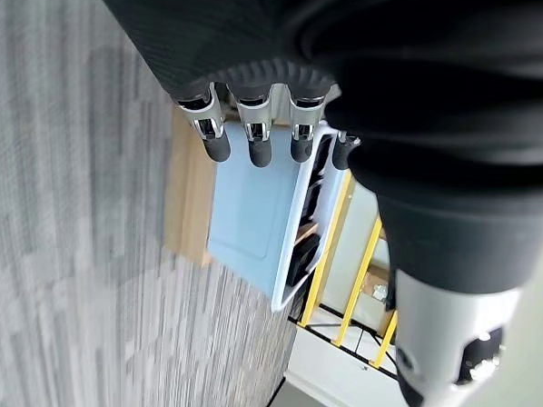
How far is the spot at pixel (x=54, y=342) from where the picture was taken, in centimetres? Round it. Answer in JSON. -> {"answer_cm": 66}
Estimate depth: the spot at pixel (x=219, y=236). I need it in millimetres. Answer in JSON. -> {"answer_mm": 807}
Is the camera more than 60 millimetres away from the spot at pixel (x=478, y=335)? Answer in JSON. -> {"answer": true}
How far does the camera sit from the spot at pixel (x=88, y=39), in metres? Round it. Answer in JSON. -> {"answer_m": 0.54}
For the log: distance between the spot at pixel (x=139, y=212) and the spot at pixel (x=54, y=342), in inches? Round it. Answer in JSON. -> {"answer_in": 14}
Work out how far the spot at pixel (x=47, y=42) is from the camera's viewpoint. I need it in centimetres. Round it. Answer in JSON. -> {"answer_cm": 49}
